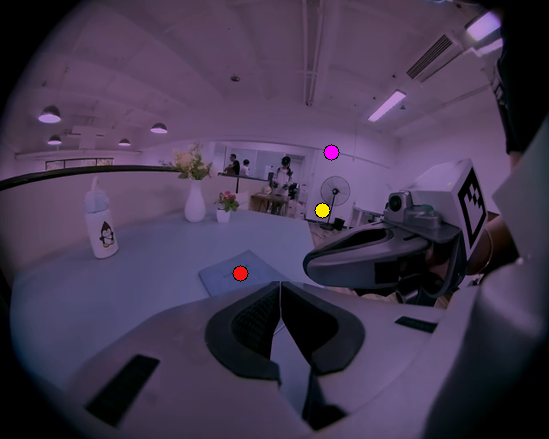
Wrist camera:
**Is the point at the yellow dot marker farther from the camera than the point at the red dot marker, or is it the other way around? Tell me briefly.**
The point at the yellow dot marker, I'd say.

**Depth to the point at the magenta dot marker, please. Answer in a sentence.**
The point at the magenta dot marker sits about 322 cm away.

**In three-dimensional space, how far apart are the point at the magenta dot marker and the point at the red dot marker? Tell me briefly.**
roughly 388 cm

